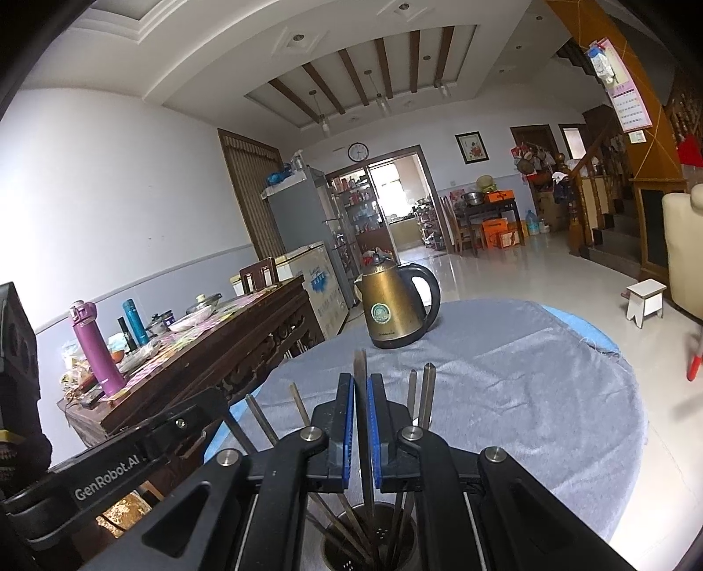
Measured from the camera, the surface at x=144, y=171 is 1.31 m away.
Measured from the camera, the surface at x=301, y=136 is 3.71 m away.
Measured from the camera, the surface at x=408, y=155 is 4.14 m away.
Measured from the camera, the surface at x=561, y=240 is 3.01 m away.
Measured from the camera, the surface at x=209, y=286 is 1.90 m away.
Measured from the camera, the surface at x=451, y=295 is 2.60 m away.
The estimated depth of the surface at x=221, y=206 from the camera is 2.20 m.
distance from the surface at x=209, y=286 to the surface at x=144, y=171 is roughly 1.08 m
